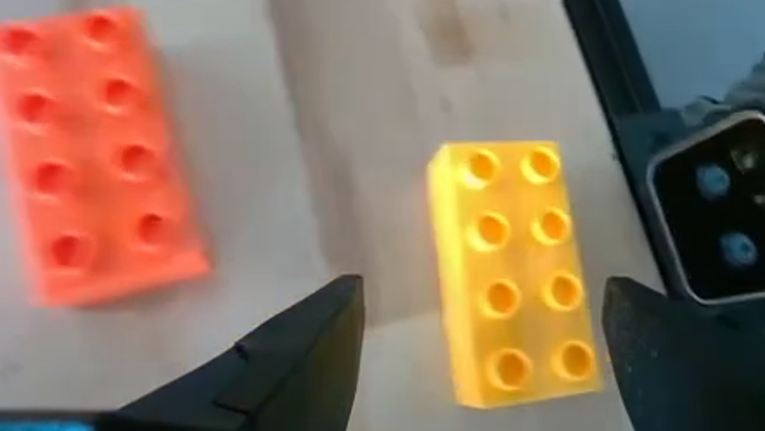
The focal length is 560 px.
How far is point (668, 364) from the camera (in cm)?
8.3
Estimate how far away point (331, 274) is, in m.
0.144
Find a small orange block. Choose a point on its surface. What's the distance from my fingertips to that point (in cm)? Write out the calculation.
Where the fingertips would meet: pixel (495, 306), depth ≈ 11.0 cm
Small orange block: pixel (99, 191), depth ≈ 11.8 cm
Forward = object depth − fingertip depth = 11.8 − 11.0 = 0.8 cm
Right of the fingertips ≈ -8.3 cm
Down from the fingertips ≈ -2.3 cm
Total distance = √(forward² + right² + down²) = √(0.8² + (-8.3)² + (-2.3)²) = 8.6 cm
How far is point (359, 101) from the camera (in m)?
0.159
